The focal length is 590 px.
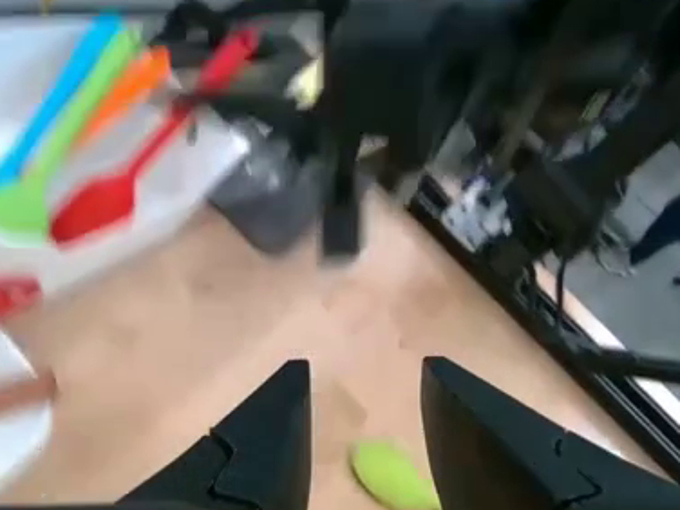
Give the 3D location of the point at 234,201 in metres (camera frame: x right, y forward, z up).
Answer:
(-0.086, 0.469, 0.043)

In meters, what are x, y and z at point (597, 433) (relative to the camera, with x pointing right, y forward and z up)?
(0.265, 0.612, -0.184)

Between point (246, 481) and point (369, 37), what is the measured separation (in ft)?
0.584

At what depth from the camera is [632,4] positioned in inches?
8.82

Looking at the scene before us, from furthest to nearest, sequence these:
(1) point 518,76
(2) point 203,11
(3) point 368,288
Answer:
(2) point 203,11 > (3) point 368,288 > (1) point 518,76

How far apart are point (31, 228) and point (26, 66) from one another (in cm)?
11.4

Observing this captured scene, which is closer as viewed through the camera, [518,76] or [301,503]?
[301,503]

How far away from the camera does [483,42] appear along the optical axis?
24.2 centimetres

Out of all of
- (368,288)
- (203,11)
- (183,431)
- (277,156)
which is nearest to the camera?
(183,431)

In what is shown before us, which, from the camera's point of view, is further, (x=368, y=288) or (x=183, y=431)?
(x=368, y=288)

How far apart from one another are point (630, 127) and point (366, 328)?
31.0 centimetres

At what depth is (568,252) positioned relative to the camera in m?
0.634

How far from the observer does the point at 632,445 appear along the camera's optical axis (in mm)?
639

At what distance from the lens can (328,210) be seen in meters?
0.267

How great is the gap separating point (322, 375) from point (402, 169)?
245mm

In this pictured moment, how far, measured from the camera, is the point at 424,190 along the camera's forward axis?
27.35 inches

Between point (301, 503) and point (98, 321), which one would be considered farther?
point (98, 321)

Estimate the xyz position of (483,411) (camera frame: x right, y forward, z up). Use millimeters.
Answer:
(20, 81, -22)

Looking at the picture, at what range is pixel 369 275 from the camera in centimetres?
54.7

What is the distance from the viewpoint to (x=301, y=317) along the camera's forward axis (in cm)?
45.5

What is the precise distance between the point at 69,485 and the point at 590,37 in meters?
0.306

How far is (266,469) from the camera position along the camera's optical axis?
0.065m

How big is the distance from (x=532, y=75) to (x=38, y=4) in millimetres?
2248
